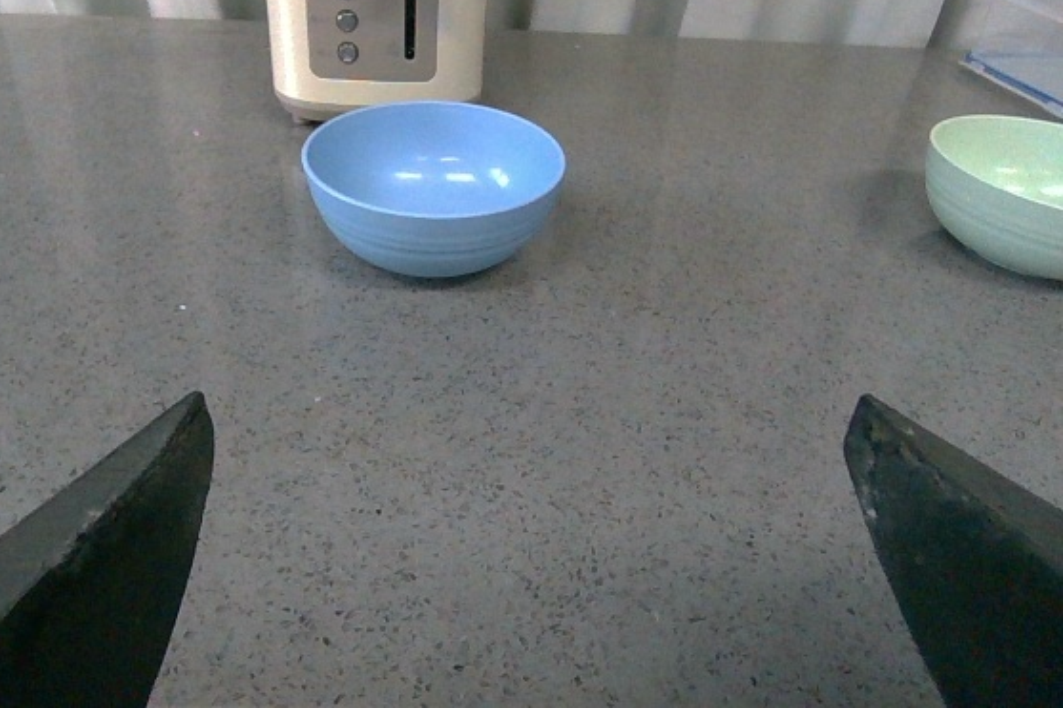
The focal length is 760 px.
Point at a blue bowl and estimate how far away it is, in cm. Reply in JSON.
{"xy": [436, 187], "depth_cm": 45.2}
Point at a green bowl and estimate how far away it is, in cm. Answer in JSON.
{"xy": [1004, 191], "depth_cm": 38.1}
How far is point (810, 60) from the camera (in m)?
0.755
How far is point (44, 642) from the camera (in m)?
0.065
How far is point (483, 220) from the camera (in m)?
0.345
